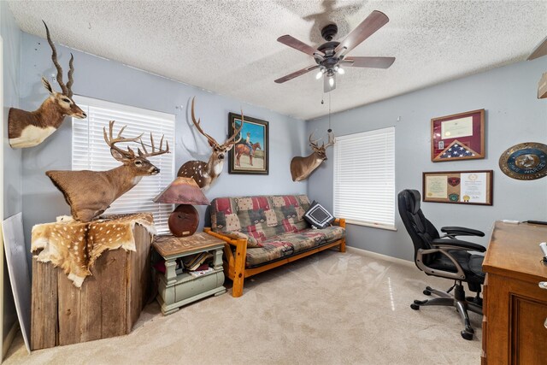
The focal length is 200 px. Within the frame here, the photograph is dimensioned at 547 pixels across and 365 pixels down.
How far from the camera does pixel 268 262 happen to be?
8.05 feet

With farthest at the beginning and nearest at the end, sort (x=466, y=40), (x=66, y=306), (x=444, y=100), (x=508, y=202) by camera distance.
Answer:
(x=444, y=100) → (x=508, y=202) → (x=466, y=40) → (x=66, y=306)

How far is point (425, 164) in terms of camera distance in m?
2.93

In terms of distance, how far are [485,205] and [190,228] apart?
355cm

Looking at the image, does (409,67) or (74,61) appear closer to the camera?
(74,61)

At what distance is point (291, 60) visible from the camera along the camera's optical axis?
223 centimetres

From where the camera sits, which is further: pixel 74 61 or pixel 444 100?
pixel 444 100

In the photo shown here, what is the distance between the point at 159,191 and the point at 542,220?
4.28 metres

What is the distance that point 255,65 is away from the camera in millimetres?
2355

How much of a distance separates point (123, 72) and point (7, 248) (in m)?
1.92

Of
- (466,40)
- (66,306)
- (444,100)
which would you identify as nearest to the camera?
(66,306)

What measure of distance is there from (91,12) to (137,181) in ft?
4.64

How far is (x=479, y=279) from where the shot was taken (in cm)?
164

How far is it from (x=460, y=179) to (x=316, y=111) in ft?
7.94

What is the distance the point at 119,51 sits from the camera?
2082 millimetres

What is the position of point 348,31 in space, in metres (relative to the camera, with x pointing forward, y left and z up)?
(1.83, -0.67, 1.35)

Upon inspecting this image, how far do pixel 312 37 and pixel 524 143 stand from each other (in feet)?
8.47

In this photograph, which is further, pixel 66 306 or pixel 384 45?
pixel 384 45

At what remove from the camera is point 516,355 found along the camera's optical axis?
0.90 meters

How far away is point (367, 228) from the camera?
352cm

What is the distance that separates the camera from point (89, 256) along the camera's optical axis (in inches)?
62.5

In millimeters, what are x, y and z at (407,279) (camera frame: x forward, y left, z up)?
(2600, -1702, -1229)

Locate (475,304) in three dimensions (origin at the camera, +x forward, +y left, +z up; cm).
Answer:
(185, -183, -111)
